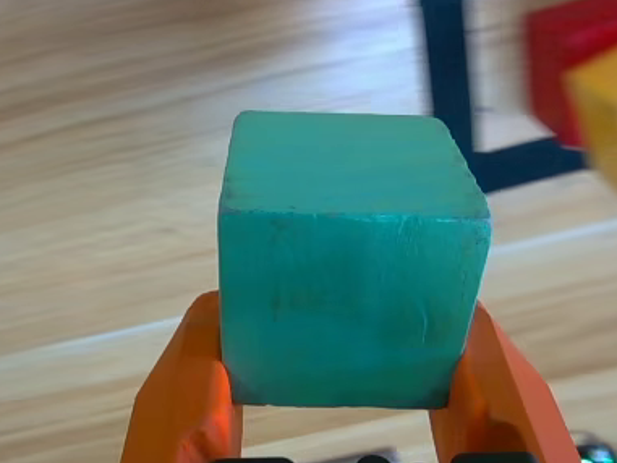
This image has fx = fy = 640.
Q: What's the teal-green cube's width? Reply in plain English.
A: 0.042 metres or so.
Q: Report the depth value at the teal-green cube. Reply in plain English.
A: Roughly 0.101 metres from the viewpoint.
